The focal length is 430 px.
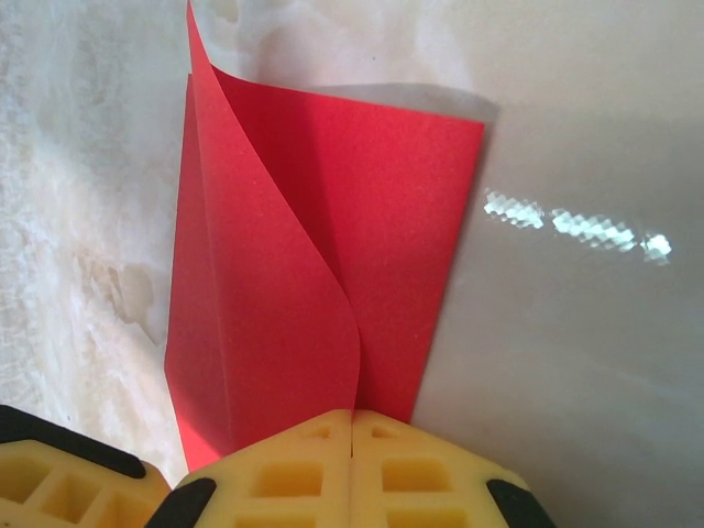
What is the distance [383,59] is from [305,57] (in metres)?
0.02

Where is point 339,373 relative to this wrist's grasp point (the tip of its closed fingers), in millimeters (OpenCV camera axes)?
(-3, -13, 1)

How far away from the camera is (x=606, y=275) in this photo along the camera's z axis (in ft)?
0.20

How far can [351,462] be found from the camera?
0.222 feet

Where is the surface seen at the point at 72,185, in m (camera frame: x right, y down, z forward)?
(-0.126, -0.038, 0.193)

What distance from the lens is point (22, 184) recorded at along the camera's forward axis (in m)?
0.24

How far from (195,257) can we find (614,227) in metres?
0.11

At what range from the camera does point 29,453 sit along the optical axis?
0.09m

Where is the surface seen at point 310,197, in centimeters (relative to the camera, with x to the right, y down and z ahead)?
(-0.9, -1.5, 9.3)

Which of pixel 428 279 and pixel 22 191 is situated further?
pixel 22 191

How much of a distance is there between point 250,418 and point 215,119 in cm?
7.7

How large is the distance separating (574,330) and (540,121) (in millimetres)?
31

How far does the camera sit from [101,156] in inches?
6.60

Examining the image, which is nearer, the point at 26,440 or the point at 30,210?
the point at 26,440

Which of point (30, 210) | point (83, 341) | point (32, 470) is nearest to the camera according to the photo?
point (32, 470)

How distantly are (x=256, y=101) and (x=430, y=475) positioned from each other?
0.09m

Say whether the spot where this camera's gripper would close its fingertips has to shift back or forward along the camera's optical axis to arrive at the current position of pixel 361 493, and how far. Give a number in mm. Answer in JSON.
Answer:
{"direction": "back", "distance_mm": 34}

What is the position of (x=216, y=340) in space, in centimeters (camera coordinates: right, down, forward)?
(-4.0, 2.1, 12.6)

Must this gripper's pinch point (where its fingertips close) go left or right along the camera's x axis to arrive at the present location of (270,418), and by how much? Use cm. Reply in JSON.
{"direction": "left", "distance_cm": 2.2}

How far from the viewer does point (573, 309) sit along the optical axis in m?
0.06

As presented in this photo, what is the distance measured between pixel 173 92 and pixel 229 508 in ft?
0.38

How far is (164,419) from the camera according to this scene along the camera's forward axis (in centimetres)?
15.7

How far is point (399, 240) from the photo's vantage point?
0.263ft

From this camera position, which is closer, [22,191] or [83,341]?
[83,341]

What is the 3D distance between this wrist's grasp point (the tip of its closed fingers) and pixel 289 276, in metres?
0.04

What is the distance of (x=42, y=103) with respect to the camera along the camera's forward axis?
0.21 m

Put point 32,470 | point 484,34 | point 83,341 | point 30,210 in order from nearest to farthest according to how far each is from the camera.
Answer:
point 484,34 < point 32,470 < point 83,341 < point 30,210
